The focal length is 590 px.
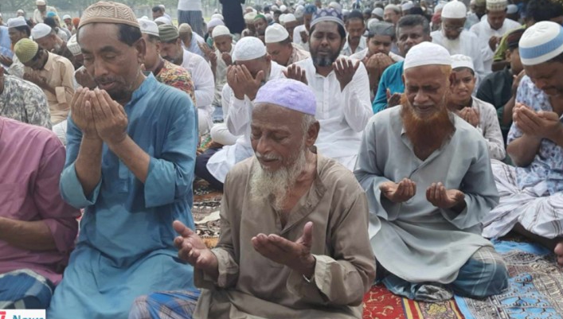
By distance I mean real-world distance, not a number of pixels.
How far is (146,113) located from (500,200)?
2.67m

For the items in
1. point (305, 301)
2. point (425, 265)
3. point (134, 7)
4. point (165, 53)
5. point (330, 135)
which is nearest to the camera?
point (305, 301)

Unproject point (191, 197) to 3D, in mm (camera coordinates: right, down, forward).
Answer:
(-480, 203, 3145)

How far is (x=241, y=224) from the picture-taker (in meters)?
2.50

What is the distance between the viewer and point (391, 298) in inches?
129

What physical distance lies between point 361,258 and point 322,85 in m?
2.98

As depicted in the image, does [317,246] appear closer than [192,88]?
Yes

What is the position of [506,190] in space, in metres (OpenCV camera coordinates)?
(1.63, 0.23, 4.22)

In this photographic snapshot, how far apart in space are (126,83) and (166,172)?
483 millimetres

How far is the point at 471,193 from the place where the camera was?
3400 millimetres

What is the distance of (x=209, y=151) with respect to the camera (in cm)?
591

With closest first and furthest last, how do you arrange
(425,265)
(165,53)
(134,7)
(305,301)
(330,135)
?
(305,301) → (425,265) → (330,135) → (165,53) → (134,7)

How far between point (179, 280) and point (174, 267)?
0.22 feet

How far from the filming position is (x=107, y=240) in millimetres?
2808

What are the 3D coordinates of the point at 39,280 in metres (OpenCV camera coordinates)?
(-1.10, 0.55, 2.70)

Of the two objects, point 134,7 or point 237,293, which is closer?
point 237,293

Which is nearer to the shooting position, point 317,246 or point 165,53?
point 317,246

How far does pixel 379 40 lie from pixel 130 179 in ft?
13.5

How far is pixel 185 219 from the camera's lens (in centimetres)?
294

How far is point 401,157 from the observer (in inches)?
136

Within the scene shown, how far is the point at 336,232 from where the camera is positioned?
2.40 metres

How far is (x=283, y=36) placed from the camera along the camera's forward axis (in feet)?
22.1

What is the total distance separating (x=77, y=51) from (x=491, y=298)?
18.6 ft
